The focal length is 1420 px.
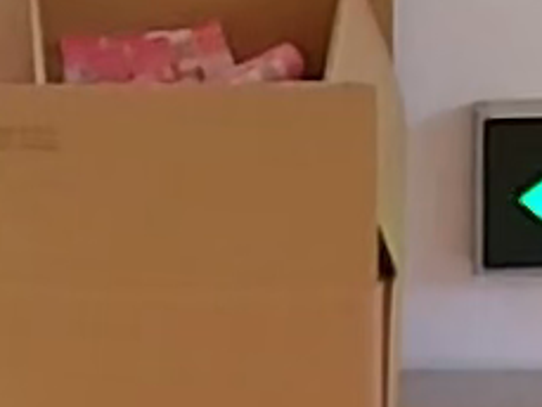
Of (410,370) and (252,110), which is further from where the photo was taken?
(410,370)

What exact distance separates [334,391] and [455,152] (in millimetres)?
320

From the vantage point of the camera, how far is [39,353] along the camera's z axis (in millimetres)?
972

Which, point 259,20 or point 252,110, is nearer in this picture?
point 252,110

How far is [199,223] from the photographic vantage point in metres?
0.90

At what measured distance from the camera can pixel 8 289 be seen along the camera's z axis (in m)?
0.95

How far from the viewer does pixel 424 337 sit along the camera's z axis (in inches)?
49.92

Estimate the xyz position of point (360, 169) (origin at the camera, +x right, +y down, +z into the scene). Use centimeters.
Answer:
(5.5, -2.1, 88.0)

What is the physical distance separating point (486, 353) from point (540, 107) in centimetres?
22.8

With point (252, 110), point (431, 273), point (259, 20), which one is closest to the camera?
point (252, 110)

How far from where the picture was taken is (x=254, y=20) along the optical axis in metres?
1.14

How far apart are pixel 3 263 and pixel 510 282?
496mm

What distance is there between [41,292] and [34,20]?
29.9cm

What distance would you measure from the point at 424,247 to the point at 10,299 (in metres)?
0.42

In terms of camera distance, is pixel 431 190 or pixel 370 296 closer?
pixel 370 296

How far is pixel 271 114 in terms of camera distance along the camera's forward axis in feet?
2.85

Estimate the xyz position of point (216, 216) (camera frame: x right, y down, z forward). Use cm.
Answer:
(-3.5, 0.8, 90.1)

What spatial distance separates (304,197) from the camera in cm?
89.0

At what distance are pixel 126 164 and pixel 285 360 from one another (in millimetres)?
177

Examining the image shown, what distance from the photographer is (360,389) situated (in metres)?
0.97

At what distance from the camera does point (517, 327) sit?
49.40 inches

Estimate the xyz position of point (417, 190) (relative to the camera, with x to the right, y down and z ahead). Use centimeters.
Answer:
(12.5, -1.1, 122.3)

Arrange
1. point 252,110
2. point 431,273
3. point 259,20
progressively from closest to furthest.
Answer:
1. point 252,110
2. point 259,20
3. point 431,273
